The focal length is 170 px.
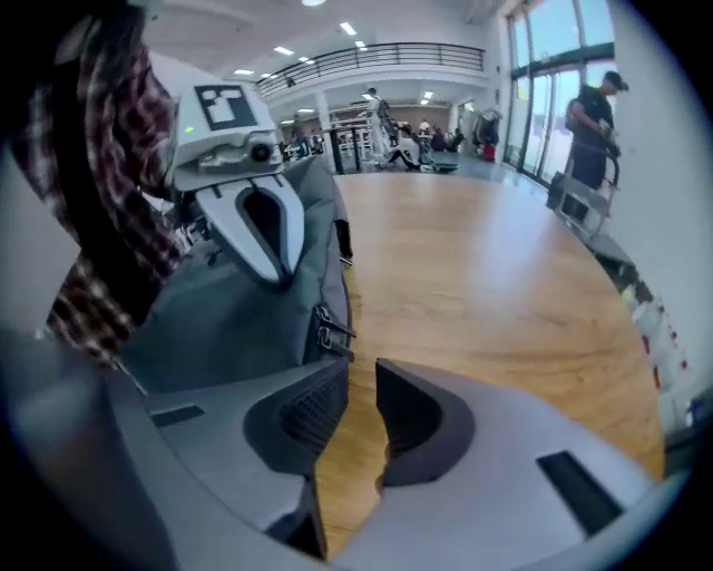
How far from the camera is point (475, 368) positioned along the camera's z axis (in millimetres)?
137

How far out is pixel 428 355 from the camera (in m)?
0.15

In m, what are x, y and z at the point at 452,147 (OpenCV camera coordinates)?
(3.255, -4.636, 4.618)

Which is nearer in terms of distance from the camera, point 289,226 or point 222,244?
point 222,244

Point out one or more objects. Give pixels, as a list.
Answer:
- pulls (324, 331)

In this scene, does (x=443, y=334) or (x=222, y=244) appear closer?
(x=222, y=244)

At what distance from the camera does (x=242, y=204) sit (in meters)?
0.12

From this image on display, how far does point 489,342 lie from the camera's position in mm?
148

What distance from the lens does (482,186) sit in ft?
1.65

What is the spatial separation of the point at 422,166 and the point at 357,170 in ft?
3.79

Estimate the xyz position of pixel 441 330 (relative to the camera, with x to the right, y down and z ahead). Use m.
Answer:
(0.087, 0.056, 0.167)

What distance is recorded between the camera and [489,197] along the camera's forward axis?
42.5 cm

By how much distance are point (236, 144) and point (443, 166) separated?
3099mm

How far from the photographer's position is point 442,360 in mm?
147

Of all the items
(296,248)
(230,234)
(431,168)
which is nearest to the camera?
(230,234)

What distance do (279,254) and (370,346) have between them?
0.411 feet

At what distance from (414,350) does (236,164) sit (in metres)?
0.24

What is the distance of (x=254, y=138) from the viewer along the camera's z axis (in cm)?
11.0
